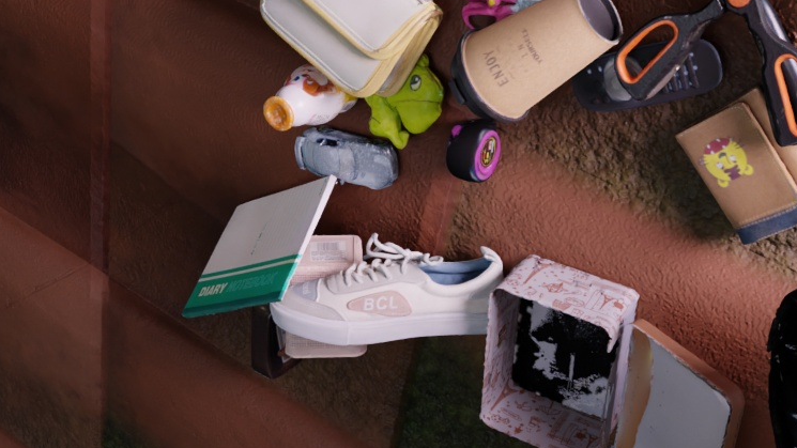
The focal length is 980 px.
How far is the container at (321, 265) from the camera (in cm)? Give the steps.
Endpoints: (322, 235), (322, 358)
Real span ≈ 13.7 cm
Span in the image = 358 − 235 = 123 px
Distance from the camera = focal length × real span ÷ span in the image = 980 × 13.7 ÷ 123 = 109.2 cm
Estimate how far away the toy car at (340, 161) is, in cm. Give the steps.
Endpoints: (294, 144), (399, 171)
Real span ≈ 11.7 cm
Span in the image = √((399 − 294)² + (171 − 144)²) = 108 px
Distance from the camera = focal length × real span ÷ span in the image = 980 × 11.7 ÷ 108 = 106.2 cm
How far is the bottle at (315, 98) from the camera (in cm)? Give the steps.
Endpoints: (325, 76), (275, 130)
Real span ≈ 7.4 cm
Span in the image = √((325 − 275)² + (130 − 76)²) = 74 px
Distance from the camera = focal length × real span ÷ span in the image = 980 × 7.4 ÷ 74 = 98.0 cm
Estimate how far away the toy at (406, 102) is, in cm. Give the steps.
Endpoints: (371, 133), (440, 80)
Real span ≈ 8.7 cm
Span in the image = √((440 − 371)² + (133 − 80)²) = 87 px
Distance from the camera = focal length × real span ÷ span in the image = 980 × 8.7 ÷ 87 = 98.0 cm
